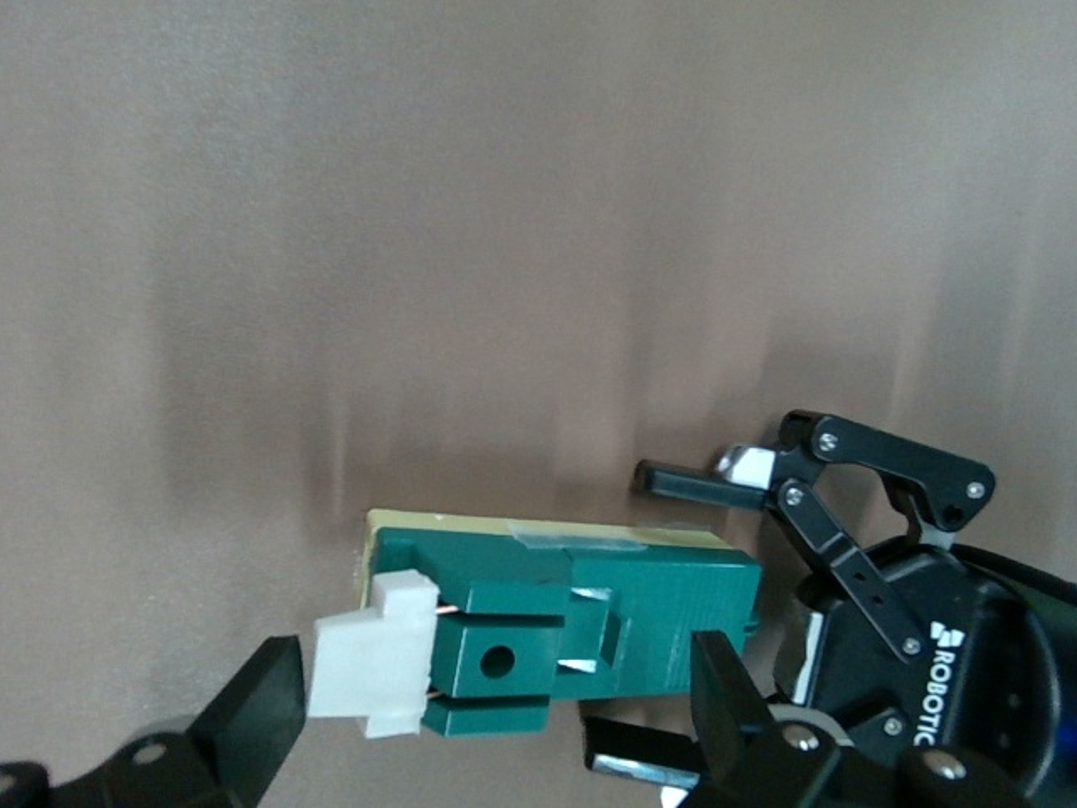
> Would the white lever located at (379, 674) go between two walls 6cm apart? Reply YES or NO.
YES
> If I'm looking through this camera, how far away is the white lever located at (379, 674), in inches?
5.9in
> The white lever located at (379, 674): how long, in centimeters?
3.8cm
